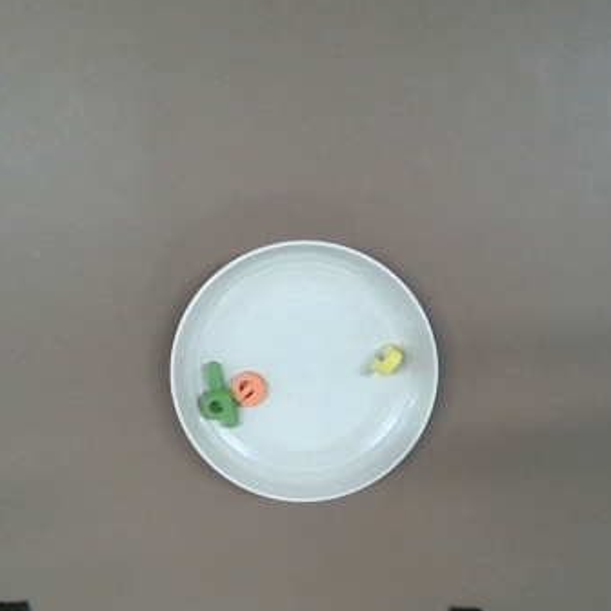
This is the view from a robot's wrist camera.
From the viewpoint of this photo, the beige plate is 55.4 cm away.
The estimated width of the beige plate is 19.9 cm.
